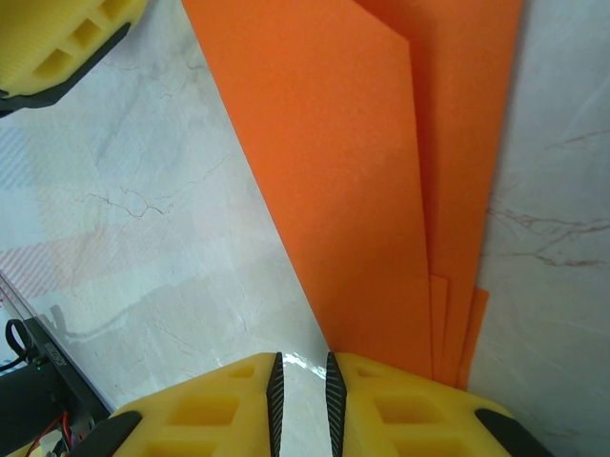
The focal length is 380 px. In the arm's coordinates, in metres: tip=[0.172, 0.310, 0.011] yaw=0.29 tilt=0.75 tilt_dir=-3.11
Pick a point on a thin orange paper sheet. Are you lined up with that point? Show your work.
Thin orange paper sheet: at (312, 75)
Where the gripper would land if it went straight down: (323, 358)
Gap right in the picture ≈ -0.002 m
Gap up in the picture ≈ 0.068 m
Picture right, in the arm's axes = (cos(yaw), sin(yaw)) = (cos(0.29), sin(0.29)) = (0.958, 0.286)
Picture up, in the arm's axes = (-sin(yaw), cos(yaw)) = (-0.286, 0.958)
Move = gap right × picture right + gap up × picture up = -0.002 × (0.958, 0.286) + 0.068 × (-0.286, 0.958) = (-0.021, 0.065) m
Target = tip + move = (0.172, 0.310) + (-0.021, 0.065) = (0.151, 0.375) m
Length of the move = √((-0.021)² + 0.065²) = 0.068 m
Lined up (within 0.02 m)? 0.068 ≥ 0.02, so no
